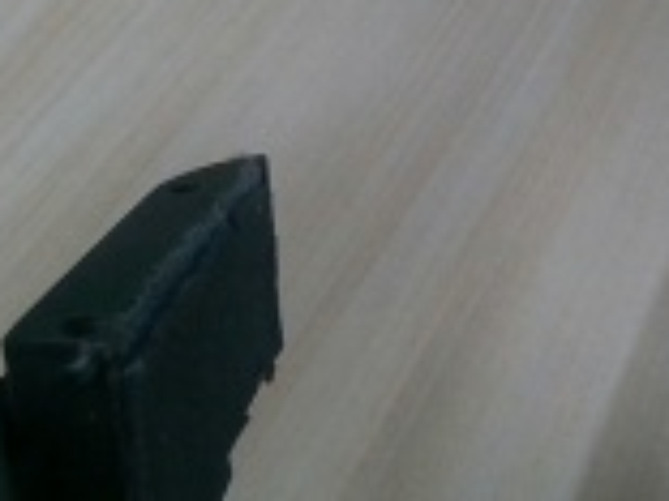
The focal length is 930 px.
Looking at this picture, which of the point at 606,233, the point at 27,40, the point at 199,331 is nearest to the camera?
the point at 199,331

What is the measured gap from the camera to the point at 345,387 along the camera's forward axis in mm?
139

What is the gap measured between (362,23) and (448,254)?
5.1cm

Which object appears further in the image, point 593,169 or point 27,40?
point 27,40

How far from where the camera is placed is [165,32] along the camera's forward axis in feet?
0.568

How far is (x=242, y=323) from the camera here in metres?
0.090

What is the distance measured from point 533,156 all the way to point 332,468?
61 mm

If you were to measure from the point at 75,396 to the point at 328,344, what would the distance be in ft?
0.248

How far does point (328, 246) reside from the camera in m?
0.150

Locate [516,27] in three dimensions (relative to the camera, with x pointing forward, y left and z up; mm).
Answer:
(169, -34, 42)

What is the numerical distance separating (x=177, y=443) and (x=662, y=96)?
0.117 metres

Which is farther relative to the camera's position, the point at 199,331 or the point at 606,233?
the point at 606,233

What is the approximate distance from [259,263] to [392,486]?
50 millimetres

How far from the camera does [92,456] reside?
70 mm

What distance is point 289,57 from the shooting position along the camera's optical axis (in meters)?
0.169

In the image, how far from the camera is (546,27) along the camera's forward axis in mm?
169

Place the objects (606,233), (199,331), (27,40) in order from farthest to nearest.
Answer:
(27,40), (606,233), (199,331)

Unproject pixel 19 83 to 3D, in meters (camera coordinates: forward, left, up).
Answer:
(0.169, 0.052, 0.029)

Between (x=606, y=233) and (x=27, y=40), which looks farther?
(x=27, y=40)

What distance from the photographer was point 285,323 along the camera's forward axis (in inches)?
5.69

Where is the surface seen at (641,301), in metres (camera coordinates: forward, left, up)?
(0.141, -0.048, -0.008)

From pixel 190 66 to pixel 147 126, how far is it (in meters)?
0.014

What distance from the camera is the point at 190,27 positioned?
6.82 inches
